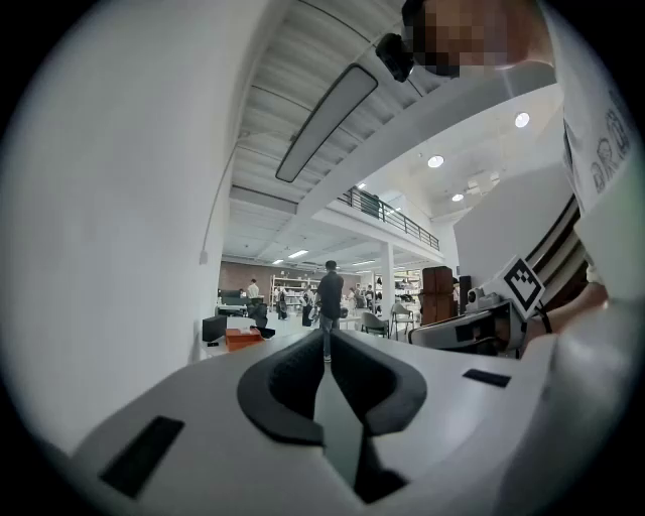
Q1. Give me the difference in range between the spot at [291, 138] and the spot at [412, 136], the first being farther. (Unit: m)
A1. 0.33 metres

Q2. Need the farther of the spot at [245, 168] and the spot at [384, 205] from the camera.
A2. The spot at [384, 205]

Q3. Guess how far the spot at [312, 269] is from the lens. (Unit: m)
A3. 5.79 metres

Q4. the spot at [398, 153] further than 0.6 metres from cam
A4. Yes

Q5. Could you estimate how far the spot at [283, 199] is from the camera in m?
A5. 2.39 metres

Q6. Q: distance between the spot at [312, 269] and the spot at [283, 199] in m?
A6. 3.69 metres

Q7. Quick check: how far is the spot at [291, 138] from the spot at [412, 136] in m?
A7. 1.11 metres

